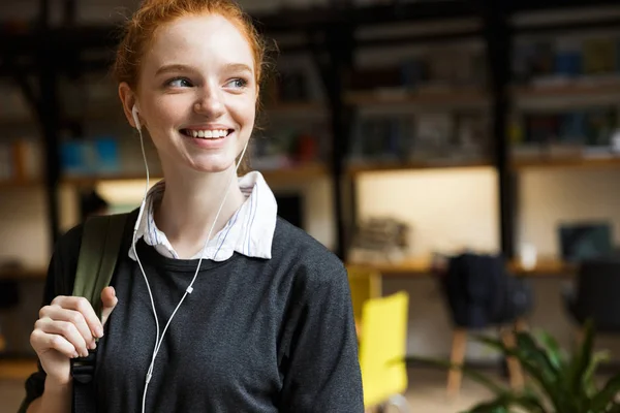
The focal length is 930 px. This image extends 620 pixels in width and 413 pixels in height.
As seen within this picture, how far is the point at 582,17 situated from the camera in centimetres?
711

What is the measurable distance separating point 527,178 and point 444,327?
53.5 inches

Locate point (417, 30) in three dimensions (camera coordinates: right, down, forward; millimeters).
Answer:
(863, -1407, 7414)

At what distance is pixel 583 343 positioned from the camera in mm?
2041

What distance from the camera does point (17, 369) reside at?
7.57m

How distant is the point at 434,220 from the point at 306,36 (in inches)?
69.7

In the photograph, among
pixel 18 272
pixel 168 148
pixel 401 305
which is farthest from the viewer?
pixel 18 272

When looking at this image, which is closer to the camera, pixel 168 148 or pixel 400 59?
pixel 168 148

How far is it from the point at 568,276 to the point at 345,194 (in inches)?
71.7

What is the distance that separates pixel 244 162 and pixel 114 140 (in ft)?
21.7

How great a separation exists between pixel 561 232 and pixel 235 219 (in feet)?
19.4

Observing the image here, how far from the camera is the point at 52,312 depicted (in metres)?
1.20

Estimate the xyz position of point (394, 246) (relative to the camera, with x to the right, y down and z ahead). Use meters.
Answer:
(0.65, 0.31, 7.20)

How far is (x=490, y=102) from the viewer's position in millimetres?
7262

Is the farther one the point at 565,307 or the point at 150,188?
the point at 565,307

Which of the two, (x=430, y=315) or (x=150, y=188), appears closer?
(x=150, y=188)

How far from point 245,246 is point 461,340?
5.59m

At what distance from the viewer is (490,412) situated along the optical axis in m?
2.10

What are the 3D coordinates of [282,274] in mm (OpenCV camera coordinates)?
(-36, 90, 1229)

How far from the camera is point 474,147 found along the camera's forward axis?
714 cm

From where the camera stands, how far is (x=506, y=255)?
691 cm

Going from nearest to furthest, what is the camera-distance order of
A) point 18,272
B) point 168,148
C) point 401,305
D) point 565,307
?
point 168,148, point 401,305, point 565,307, point 18,272

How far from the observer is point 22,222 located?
27.3 feet
